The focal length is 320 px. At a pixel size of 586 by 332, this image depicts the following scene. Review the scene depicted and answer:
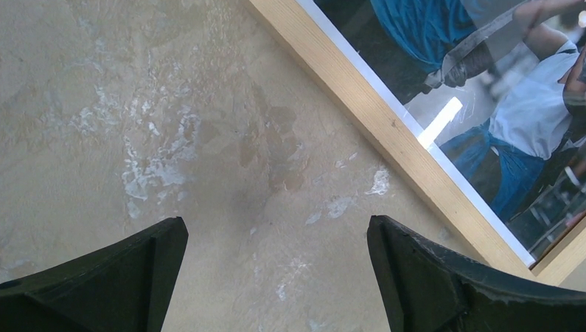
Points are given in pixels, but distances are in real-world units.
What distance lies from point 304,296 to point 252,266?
4.5cm

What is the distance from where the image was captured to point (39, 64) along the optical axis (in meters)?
0.186

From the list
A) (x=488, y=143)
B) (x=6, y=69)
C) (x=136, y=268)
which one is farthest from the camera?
(x=488, y=143)

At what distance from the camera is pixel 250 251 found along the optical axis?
0.220m

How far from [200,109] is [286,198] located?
0.081 m

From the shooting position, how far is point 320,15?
0.195 metres

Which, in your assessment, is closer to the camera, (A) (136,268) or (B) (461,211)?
(A) (136,268)

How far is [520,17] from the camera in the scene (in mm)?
218

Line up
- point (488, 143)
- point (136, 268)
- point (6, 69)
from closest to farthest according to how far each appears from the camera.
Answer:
point (136, 268)
point (6, 69)
point (488, 143)

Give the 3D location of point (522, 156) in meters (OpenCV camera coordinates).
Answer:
(0.169, -0.007, 0.229)

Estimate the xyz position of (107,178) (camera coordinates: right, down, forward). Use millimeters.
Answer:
(-118, 8, 200)

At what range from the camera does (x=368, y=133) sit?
209mm

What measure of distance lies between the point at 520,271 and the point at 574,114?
124 millimetres

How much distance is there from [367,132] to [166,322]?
0.623ft

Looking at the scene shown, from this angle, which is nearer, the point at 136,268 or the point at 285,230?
the point at 136,268

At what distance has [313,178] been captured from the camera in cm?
21.8

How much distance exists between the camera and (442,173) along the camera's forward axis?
0.221m

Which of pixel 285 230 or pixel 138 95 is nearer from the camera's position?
pixel 138 95

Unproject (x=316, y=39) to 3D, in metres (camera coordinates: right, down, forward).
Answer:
(0.014, -0.077, 0.193)

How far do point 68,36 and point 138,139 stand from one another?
0.230 feet

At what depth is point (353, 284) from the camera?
0.234 meters

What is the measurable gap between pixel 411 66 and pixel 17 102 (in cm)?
24.5

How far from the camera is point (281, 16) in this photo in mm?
189
